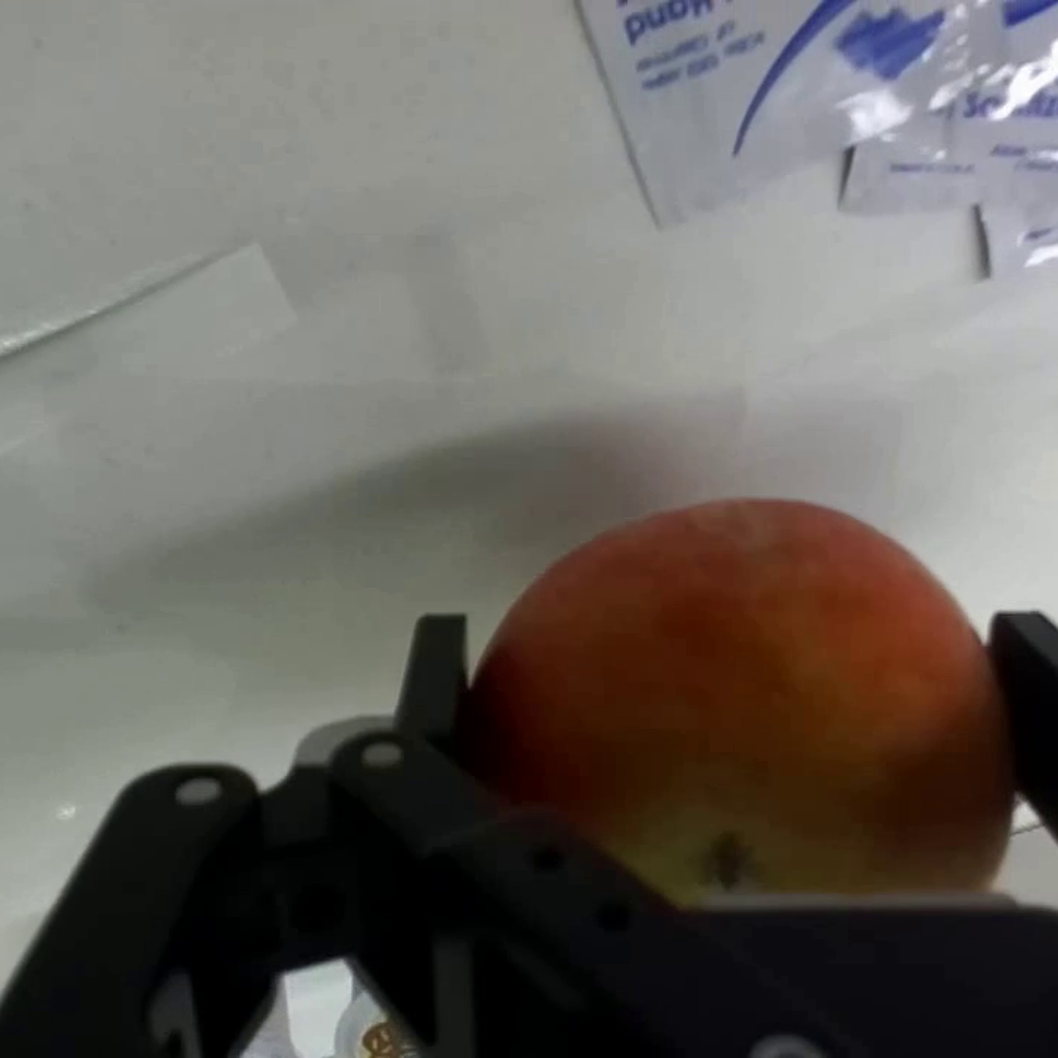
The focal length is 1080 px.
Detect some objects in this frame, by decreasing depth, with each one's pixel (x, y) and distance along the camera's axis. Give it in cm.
hand sanitizer wipe packet: [919, 165], 17.0 cm
hand sanitizer wipe packet: [714, 102], 15.8 cm

